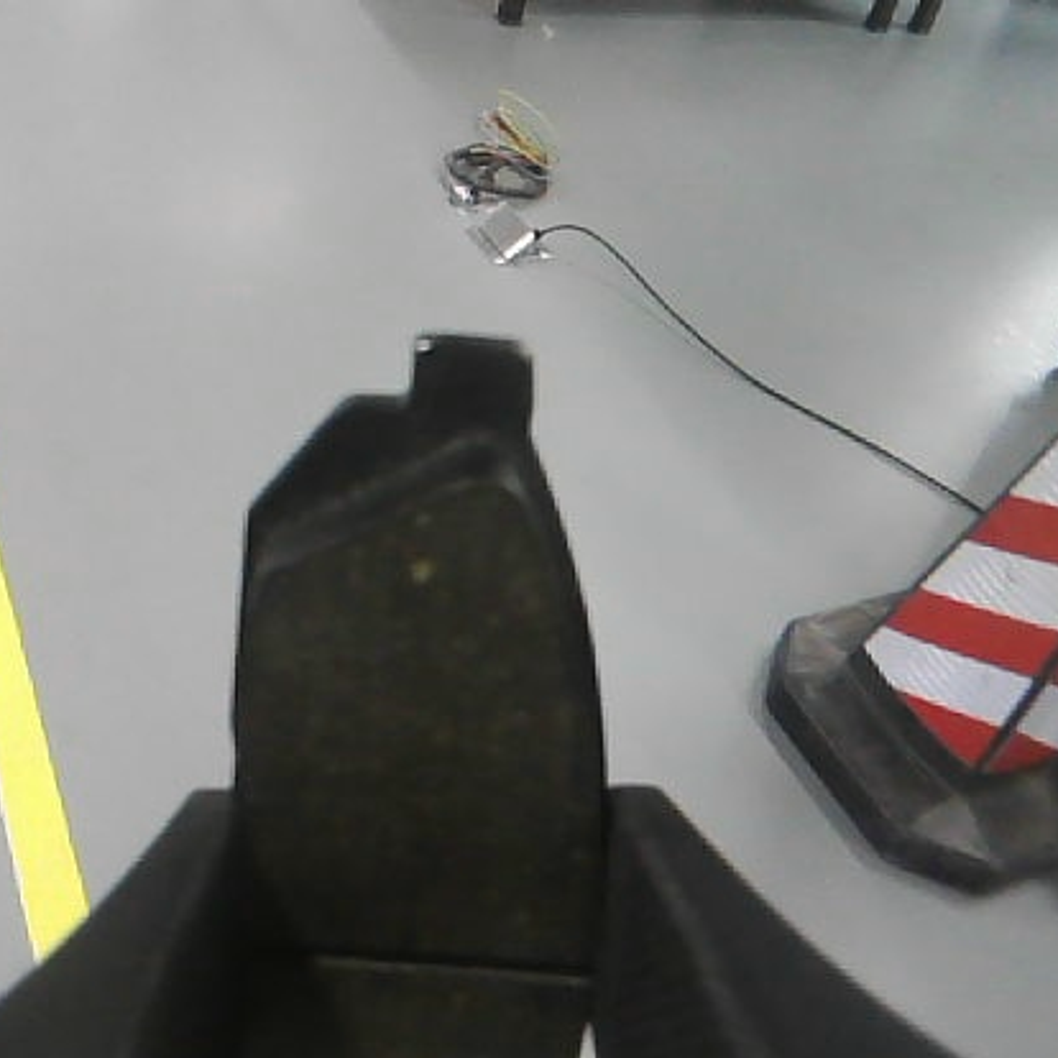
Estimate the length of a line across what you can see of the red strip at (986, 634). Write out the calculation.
Actual size ≈ 17.3 cm
Edge pixels: (898, 605), (1049, 655)
Size in pixels = sqrt((1049 - 898)^2 + (655 - 605)^2) = 159 px
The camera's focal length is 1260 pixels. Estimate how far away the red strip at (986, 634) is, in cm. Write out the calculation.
Depth = focal length * actual size / size in pixels = 1260 * 17.3 / 159 = 137.1 cm
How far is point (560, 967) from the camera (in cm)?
11.8
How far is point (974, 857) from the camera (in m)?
1.37
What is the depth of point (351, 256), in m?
2.09
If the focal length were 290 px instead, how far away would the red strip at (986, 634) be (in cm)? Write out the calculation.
Depth = focal length * actual size / size in pixels = 290 * 17.3 / 159 = 31.6 cm
